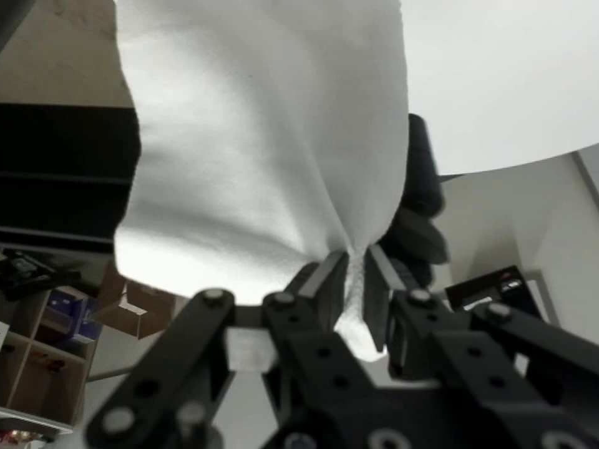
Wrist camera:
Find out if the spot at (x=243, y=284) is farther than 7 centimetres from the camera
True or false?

True

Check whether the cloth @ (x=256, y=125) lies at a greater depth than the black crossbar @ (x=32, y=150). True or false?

False

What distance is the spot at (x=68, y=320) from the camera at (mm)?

I'd say 2465 millimetres.

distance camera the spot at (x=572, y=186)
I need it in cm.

146.8 centimetres.

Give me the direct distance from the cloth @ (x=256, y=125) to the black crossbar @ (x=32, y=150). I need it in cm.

I get 12.0 centimetres.

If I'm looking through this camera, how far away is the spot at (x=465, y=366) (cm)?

Depth: 9.6 centimetres.

